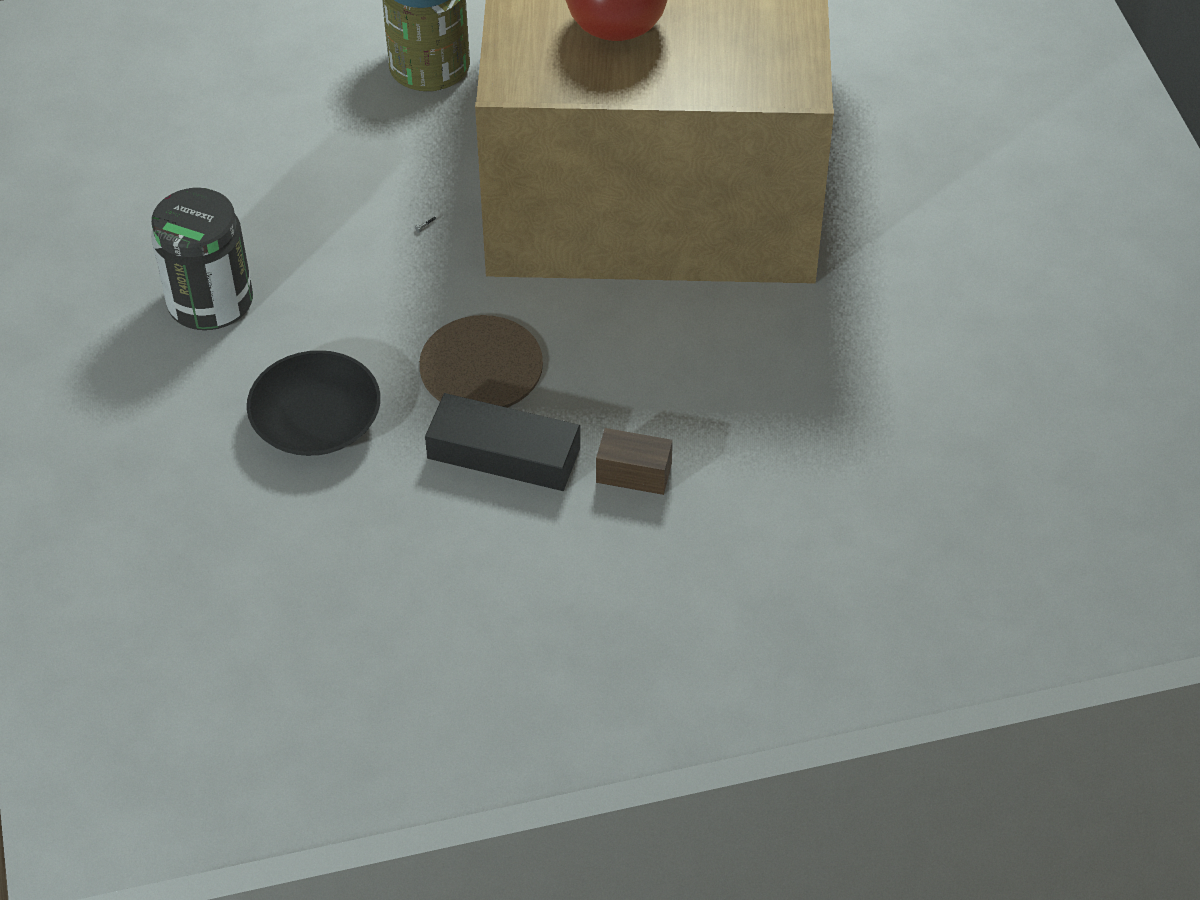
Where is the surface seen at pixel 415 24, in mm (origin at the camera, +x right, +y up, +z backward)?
(-164, 379, -2016)

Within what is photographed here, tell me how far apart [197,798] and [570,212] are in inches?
22.69

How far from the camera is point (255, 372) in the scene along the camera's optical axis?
1.882 m

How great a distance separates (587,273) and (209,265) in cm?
32.2

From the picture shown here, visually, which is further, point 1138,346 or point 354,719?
point 1138,346

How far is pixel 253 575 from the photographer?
1756mm

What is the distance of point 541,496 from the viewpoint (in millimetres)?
1802

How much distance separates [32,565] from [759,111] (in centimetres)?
67.1

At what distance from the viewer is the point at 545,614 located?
1.733m

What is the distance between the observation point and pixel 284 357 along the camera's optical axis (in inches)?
73.24

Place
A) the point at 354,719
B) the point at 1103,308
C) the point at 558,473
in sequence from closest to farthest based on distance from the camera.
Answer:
the point at 354,719 < the point at 558,473 < the point at 1103,308

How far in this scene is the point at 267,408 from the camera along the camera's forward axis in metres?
1.846

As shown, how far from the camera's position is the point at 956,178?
2.017 m

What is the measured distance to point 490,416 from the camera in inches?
71.36

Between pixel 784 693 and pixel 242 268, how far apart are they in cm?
57.9

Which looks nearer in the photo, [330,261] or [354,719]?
[354,719]

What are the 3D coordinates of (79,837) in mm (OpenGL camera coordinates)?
(-372, -277, -1618)
